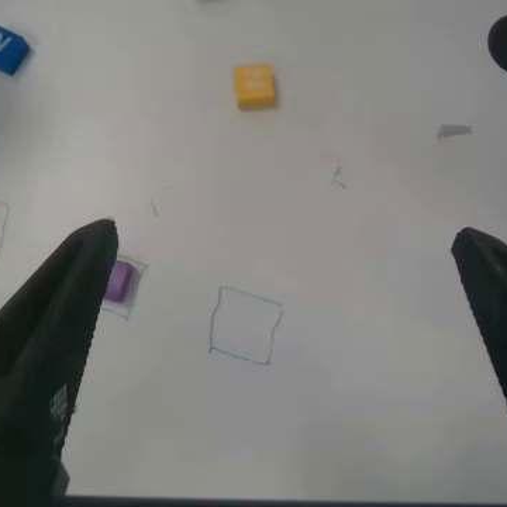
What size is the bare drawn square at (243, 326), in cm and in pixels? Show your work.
Actual size ≈ 4.7 cm
Edges: (236, 356), (252, 295)
Size in pixels = √((252 - 236)² + (356 - 295)²) = 63 px
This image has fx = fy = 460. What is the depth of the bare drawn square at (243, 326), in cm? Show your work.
Depth = focal length × actual size / size in pixels = 460 × 4.7 / 63 = 34.3 cm
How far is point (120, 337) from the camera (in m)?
0.34
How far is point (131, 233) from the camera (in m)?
0.35
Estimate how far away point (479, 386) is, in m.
0.34
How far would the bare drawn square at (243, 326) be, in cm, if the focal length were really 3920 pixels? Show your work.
Depth = focal length × actual size / size in pixels = 3920 × 4.7 / 63 = 292.4 cm
